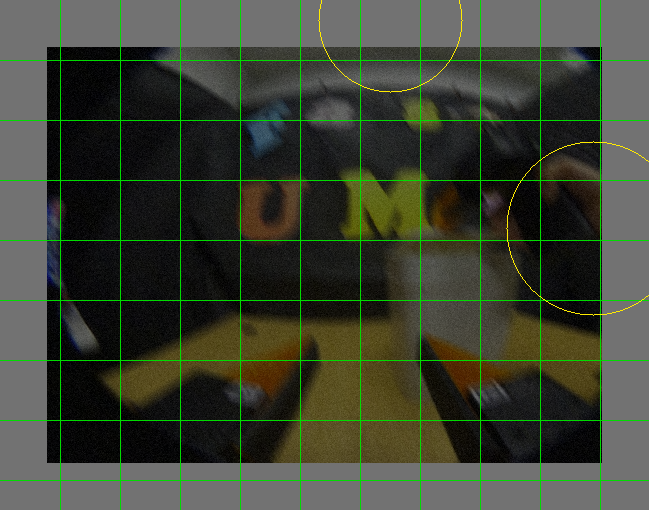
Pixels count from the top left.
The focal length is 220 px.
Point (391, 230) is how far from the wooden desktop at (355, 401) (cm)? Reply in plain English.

approx 62.4 centimeters

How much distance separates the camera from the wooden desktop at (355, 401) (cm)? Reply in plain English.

I'd estimate 26.2 centimeters.

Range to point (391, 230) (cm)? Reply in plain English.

It's 72.7 centimeters away.

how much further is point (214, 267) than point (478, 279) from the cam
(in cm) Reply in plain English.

59.0 centimeters.

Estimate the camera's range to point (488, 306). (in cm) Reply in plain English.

Depth: 20.4 centimeters.

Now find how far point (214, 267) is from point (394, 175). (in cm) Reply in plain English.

Best guess: 82.1 centimeters.

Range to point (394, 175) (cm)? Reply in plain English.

I'd say 73.6 centimeters.

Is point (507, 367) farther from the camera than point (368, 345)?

no

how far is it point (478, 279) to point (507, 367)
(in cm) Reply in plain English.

Around 27.8 centimeters, point to point.

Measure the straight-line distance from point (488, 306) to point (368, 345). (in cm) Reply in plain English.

Looks like 37.2 centimeters.

